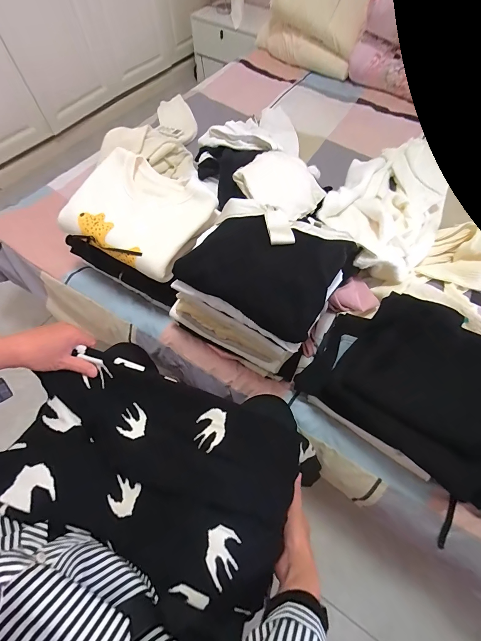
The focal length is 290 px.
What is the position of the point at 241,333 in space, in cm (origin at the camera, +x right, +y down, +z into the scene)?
(0.3, 2.1, 56.0)

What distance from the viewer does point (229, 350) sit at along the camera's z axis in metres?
0.625

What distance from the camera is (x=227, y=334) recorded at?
586 mm

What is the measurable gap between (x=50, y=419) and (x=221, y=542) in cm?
29.9

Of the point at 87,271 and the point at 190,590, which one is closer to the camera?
the point at 190,590

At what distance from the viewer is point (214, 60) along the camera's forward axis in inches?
69.02

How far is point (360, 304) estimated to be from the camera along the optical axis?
71.3cm

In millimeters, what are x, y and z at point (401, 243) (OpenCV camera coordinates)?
(425, -205, 741)

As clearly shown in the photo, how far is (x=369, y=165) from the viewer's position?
0.910m

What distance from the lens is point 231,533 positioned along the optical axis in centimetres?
39.2

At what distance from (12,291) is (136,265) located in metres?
1.108

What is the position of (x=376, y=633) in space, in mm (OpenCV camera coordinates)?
(350, 792, 802)

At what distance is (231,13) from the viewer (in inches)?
61.24

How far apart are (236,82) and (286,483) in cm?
161.0

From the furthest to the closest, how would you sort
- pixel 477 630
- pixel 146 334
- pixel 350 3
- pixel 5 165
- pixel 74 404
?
pixel 5 165 → pixel 350 3 → pixel 477 630 → pixel 146 334 → pixel 74 404

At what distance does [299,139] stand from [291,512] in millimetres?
1152

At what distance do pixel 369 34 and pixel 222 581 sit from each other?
5.827 feet

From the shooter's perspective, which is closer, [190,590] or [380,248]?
[190,590]

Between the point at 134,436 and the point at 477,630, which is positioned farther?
the point at 477,630

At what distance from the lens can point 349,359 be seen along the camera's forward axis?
0.542m

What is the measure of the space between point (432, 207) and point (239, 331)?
801 mm

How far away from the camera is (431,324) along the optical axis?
1.567 ft

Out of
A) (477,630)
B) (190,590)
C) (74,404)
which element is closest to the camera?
(190,590)
